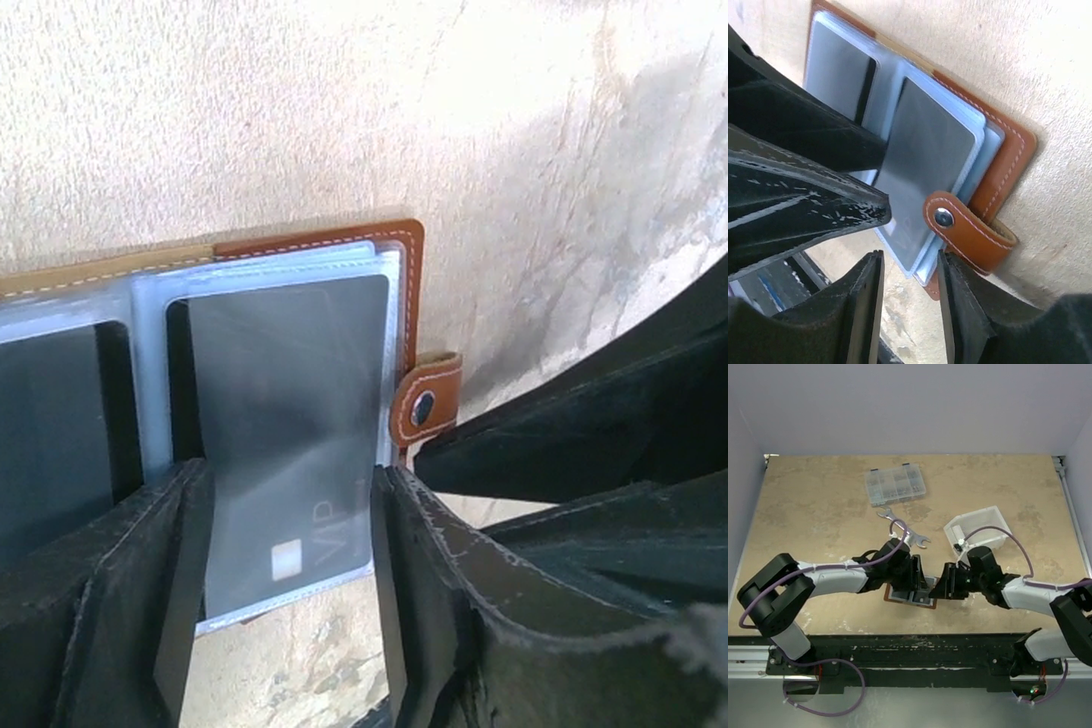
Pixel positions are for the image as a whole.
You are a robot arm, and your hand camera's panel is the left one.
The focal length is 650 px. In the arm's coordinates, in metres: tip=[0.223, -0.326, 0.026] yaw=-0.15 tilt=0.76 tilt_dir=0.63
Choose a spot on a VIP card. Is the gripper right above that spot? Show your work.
VIP card: at (285, 380)
Going straight down, the gripper lands at: (261, 455)
Offset right in the image ≈ 0.006 m
Offset up in the image ≈ 0.018 m
Image right, in the arm's axes = (cos(yaw), sin(yaw)) = (cos(-0.15), sin(-0.15)) = (0.989, -0.149)
Image up, in the arm's axes = (-sin(yaw), cos(yaw)) = (0.149, 0.989)
Move = offset right × image right + offset up × image up = 0.006 × (0.989, -0.149) + 0.018 × (0.149, 0.989) = (0.009, 0.017) m
Goal = tip + move = (0.223, -0.326) + (0.009, 0.017) = (0.232, -0.309) m
Distance to move = √(0.009² + 0.017²) = 0.019 m
Lined up (within 0.02 m)? 0.019 < 0.02, so yes
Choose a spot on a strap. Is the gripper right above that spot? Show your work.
Strap: at (422, 402)
Going straight down, the gripper lands at: (261, 455)
Offset right in the image ≈ 0.051 m
Offset up in the image ≈ 0.003 m
Image right, in the arm's axes = (cos(yaw), sin(yaw)) = (cos(-0.15), sin(-0.15)) = (0.989, -0.149)
Image up, in the arm's axes = (-sin(yaw), cos(yaw)) = (0.149, 0.989)
Move = offset right × image right + offset up × image up = 0.051 × (0.989, -0.149) + 0.003 × (0.149, 0.989) = (0.051, -0.005) m
Goal = tip + move = (0.223, -0.326) + (0.051, -0.005) = (0.274, -0.331) m
Distance to move = √(0.051² + (-0.005)²) = 0.051 m
Lined up (within 0.02 m)? 0.051 ≥ 0.02, so no
